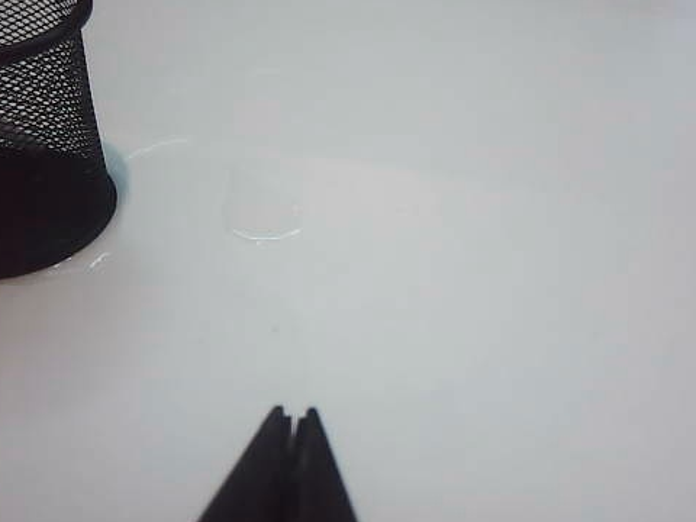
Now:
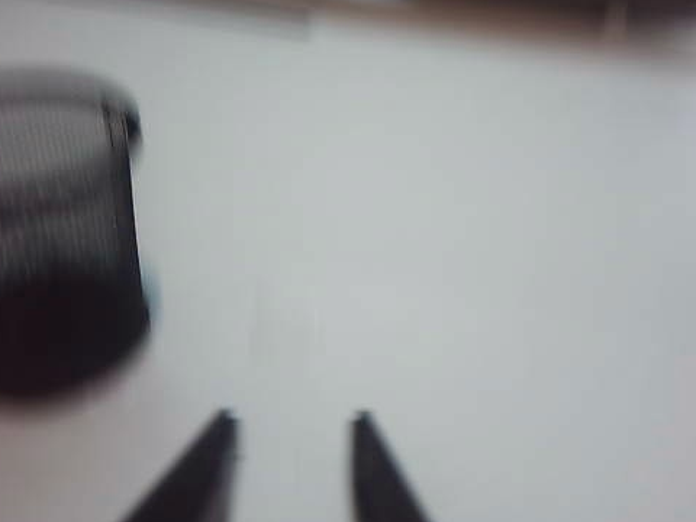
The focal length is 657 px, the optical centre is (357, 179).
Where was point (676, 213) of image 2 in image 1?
[667, 105]
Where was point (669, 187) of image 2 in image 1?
[660, 79]
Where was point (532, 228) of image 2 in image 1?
[519, 120]
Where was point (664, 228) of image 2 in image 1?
[654, 119]
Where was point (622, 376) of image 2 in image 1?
[608, 264]
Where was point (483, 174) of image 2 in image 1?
[468, 67]
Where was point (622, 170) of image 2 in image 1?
[613, 62]
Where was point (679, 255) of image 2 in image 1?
[669, 146]
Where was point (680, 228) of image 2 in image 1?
[671, 119]
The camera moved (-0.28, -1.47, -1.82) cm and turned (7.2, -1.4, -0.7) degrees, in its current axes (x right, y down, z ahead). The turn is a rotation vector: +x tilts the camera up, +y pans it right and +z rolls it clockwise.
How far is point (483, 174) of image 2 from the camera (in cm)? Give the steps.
In image 1: (468, 67)
Lens distortion: small
Corrected for the turn = (468, 67) rotated by (-7.2, 1.4, 0.7) degrees = (484, 152)
Shift in y = 152 - 174 = -22 px
Pixels from centre = 152 - 179 = -27 px
Depth = (focal length * move down - pixels from centre * move ahead) / shift = (657 * (-1.47) - (-27) * (-1.82)) / (-22) = (-965.79 - 49.14) / (-22) = -1014.93 / (-22) = 46.1 cm
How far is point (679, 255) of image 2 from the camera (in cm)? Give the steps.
In image 1: (669, 146)
Lens distortion: small
Corrected for the turn = (669, 146) rotated by (-7.2, 1.4, 0.7) degrees = (689, 233)
Shift in y = 233 - 255 = -22 px
Pixels from centre = 233 - 179 = 54 px
Depth = (focal length * move down - pixels from centre * move ahead) / shift = (657 * (-1.47) - 54 * (-1.82)) / (-22) = (-965.79 - (-98.28)) / (-22) = -867.51 / (-22) = 39.4 cm
